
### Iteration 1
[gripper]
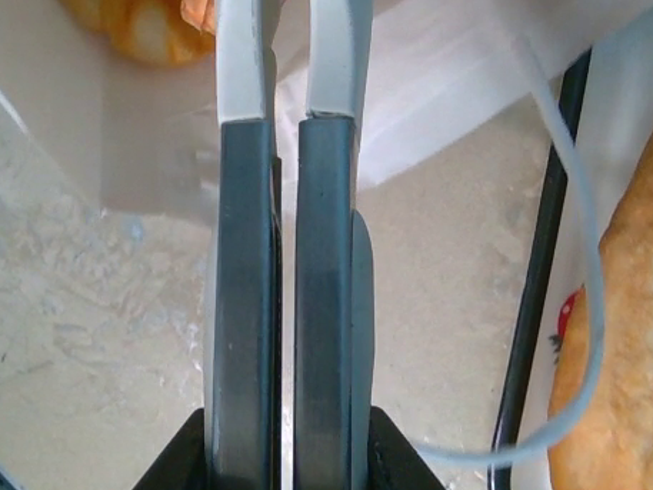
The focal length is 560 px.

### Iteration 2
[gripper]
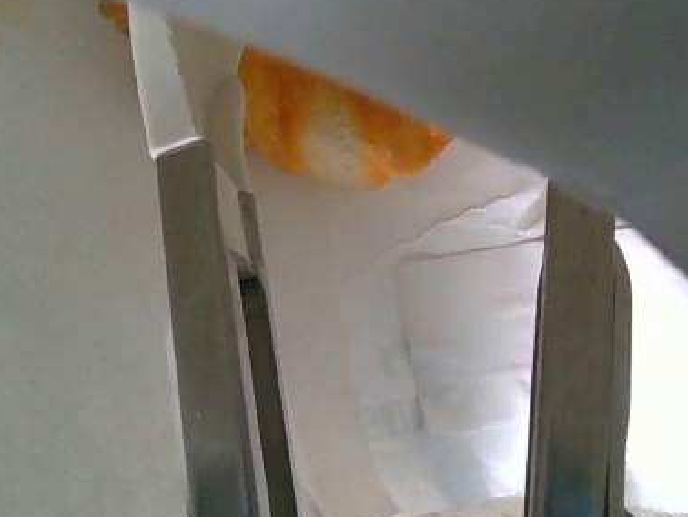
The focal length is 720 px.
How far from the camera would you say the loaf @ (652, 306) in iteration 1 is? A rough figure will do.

19 cm.

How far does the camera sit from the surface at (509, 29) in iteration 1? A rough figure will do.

25 cm.

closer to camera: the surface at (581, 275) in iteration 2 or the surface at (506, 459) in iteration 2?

The surface at (581, 275) in iteration 2.

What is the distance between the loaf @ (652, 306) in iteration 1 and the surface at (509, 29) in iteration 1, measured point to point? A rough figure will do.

13 cm.

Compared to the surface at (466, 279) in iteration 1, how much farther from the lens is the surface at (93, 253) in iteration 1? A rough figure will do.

6 cm.

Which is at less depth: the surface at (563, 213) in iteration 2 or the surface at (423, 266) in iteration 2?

The surface at (563, 213) in iteration 2.

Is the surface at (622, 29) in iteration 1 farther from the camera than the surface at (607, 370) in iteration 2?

Yes.

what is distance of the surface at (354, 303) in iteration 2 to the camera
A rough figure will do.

27 cm.

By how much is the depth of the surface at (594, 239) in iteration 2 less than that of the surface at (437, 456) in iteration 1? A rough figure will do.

17 cm.

